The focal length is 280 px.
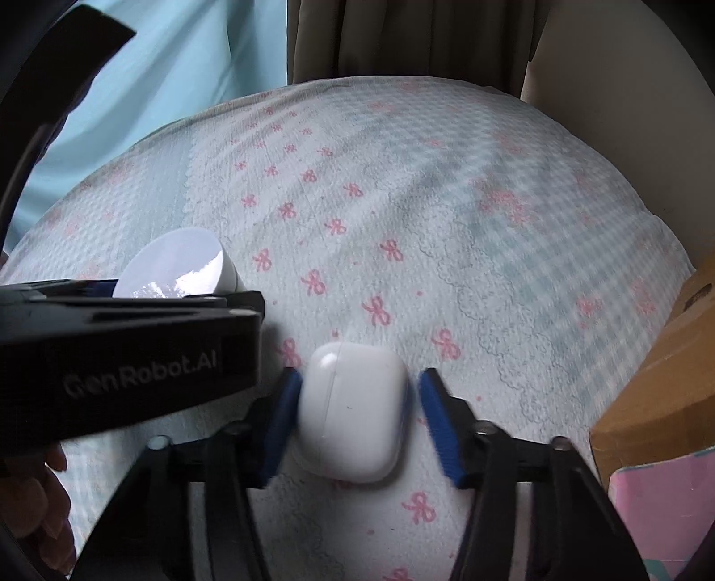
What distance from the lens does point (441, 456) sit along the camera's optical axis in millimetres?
80

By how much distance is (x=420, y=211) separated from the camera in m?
0.17

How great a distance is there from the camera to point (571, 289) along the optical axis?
0.14 meters

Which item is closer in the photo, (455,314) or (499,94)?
(455,314)

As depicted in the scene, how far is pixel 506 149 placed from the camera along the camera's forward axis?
0.23m

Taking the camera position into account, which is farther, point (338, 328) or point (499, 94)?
point (499, 94)

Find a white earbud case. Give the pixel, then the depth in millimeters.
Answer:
(352,411), 98 millimeters

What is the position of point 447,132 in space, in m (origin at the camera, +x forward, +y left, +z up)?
(0.235, -0.094, 0.182)

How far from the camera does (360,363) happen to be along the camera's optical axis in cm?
10.7

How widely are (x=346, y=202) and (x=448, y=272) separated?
0.08m

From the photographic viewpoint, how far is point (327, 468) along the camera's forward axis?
9.1cm

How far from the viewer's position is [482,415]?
0.11 m

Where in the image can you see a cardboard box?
(661, 371)

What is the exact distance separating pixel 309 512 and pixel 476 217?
194 millimetres

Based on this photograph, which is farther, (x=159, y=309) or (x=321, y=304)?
(x=321, y=304)

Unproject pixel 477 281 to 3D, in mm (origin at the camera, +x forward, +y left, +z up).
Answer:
(142, -66, 13)

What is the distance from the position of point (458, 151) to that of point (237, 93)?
24.15 inches

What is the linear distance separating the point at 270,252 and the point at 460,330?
114 millimetres

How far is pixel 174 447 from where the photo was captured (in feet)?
0.21
